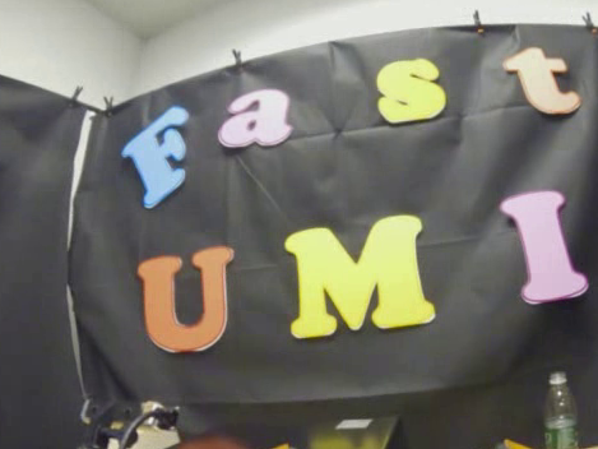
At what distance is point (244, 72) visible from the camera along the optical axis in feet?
4.71

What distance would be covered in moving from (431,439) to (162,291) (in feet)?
2.81

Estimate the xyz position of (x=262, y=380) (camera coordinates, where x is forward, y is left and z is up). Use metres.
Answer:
(0.958, 0.106, -0.433)

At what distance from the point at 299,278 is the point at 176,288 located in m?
0.37

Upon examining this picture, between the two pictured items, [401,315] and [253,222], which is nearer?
[401,315]

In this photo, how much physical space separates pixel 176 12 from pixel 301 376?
2968 millimetres

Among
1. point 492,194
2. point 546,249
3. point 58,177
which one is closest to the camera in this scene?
point 546,249

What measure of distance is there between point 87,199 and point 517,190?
1.40 meters

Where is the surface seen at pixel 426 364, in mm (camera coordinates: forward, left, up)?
(851, -285, -359)

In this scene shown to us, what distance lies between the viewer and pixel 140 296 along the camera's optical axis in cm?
118.0

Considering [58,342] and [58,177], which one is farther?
[58,177]

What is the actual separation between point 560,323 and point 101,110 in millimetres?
1866

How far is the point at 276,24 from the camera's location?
2169mm

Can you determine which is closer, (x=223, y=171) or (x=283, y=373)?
(x=283, y=373)

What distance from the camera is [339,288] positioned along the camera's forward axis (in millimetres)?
1001

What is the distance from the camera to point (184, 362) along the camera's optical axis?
103.9cm

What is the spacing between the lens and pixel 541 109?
3.287ft

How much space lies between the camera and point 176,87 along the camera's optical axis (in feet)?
5.00

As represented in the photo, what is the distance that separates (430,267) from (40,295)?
115.4cm

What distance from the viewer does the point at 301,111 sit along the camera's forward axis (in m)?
1.26

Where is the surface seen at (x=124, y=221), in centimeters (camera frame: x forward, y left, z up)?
(131.1, 59.7, 3.4)

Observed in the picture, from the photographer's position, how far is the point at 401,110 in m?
1.16

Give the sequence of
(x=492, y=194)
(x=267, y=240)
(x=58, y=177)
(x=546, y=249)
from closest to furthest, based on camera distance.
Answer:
(x=546, y=249) → (x=492, y=194) → (x=267, y=240) → (x=58, y=177)
